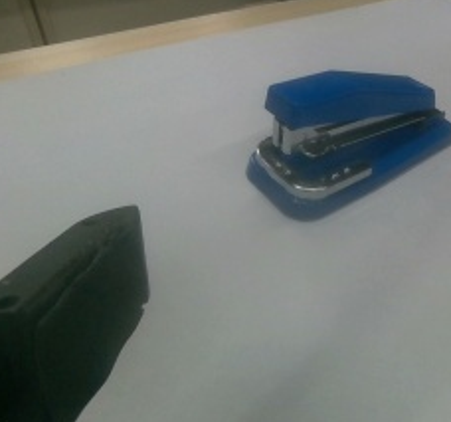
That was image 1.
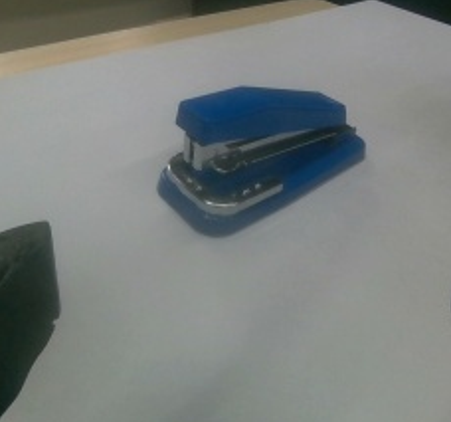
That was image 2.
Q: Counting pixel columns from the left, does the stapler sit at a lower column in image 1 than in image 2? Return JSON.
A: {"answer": "no"}
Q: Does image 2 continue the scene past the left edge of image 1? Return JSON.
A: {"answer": "no"}
